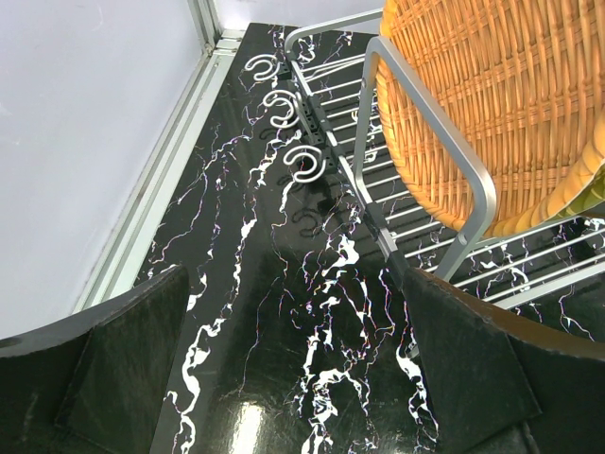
<question>Which side of the frame must the orange woven plate located at (513, 68) be shifted toward so it is in line with the gripper?</question>
<answer>left</answer>
<question>Which side should the gripper move toward to increase its distance from the dish rack located at (338, 120)?</question>
<answer>left</answer>
<question>If the dish rack located at (338, 120) stays put, does the orange woven plate located at (513, 68) need a nudge closer to the camera or farther from the camera to meet it?</question>
<answer>farther</answer>
